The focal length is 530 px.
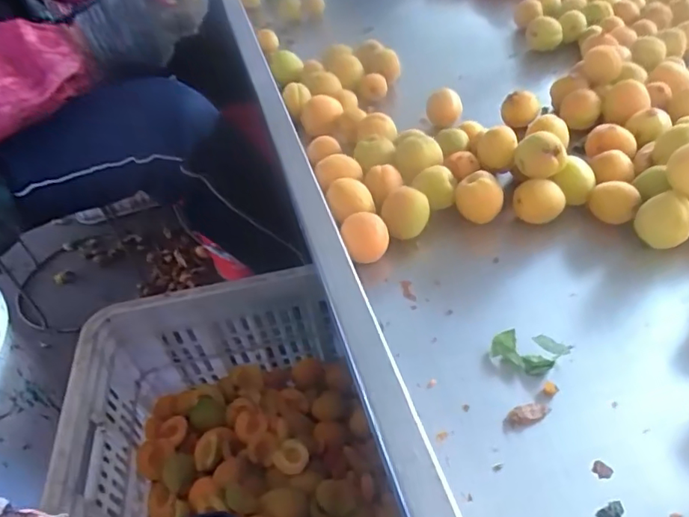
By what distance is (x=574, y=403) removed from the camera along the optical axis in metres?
0.357

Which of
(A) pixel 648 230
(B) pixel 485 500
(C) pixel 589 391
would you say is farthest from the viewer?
(A) pixel 648 230

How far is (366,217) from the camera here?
46.9 cm

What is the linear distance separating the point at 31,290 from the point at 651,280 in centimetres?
108.1

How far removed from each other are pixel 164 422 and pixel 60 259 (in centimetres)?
57.5

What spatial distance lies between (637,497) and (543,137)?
0.302 metres

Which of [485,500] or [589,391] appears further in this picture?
[589,391]

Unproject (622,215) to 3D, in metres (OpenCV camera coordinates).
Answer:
(0.257, -0.039, 0.471)

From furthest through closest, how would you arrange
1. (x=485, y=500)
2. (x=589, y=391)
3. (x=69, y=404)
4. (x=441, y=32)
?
(x=441, y=32) > (x=69, y=404) > (x=589, y=391) > (x=485, y=500)

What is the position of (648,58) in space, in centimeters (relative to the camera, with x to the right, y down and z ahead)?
(37.8, -24.8, 64.3)

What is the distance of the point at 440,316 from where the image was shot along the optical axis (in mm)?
427

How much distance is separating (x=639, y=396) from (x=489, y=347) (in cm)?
11.2

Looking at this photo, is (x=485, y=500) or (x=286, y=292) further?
(x=286, y=292)

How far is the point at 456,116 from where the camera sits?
638 millimetres

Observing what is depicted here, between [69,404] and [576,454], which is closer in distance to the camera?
[576,454]

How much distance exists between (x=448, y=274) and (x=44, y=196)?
1.782 ft

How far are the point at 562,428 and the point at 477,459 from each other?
2.52 inches

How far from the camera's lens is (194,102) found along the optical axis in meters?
0.672

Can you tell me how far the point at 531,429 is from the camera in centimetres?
34.9

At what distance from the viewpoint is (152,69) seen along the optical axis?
0.652m

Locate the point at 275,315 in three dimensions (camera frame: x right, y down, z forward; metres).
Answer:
(-0.090, 0.078, 0.707)

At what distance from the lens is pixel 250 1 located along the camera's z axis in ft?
3.313

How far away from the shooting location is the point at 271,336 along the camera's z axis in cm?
73.6
